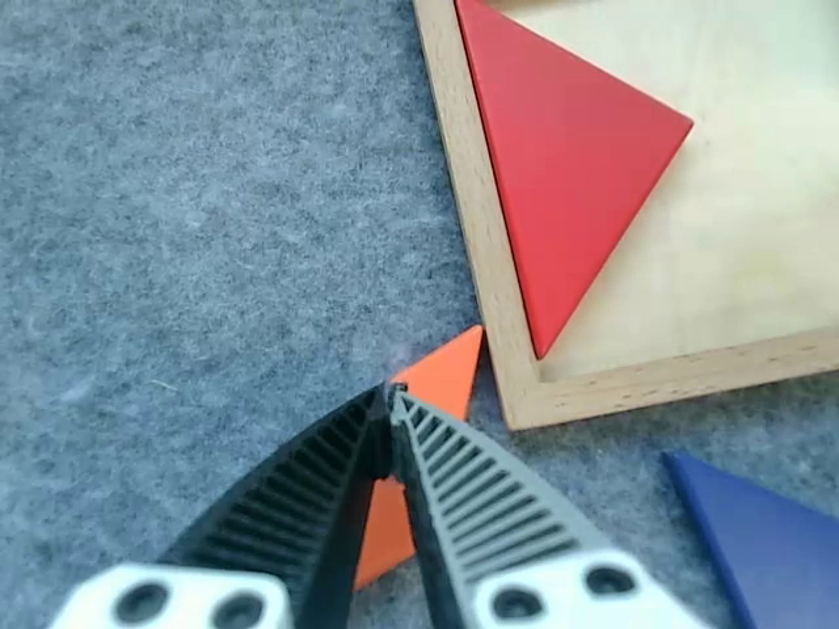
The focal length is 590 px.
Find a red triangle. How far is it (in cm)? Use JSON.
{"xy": [584, 144], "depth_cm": 14.0}
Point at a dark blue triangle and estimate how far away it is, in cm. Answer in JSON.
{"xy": [774, 547], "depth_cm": 12.5}
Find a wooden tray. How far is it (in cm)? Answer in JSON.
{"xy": [715, 295], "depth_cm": 14.1}
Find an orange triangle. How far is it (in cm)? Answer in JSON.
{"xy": [441, 379], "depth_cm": 13.4}
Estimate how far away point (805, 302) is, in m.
0.139
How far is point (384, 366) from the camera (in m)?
0.144
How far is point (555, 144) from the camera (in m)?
0.141
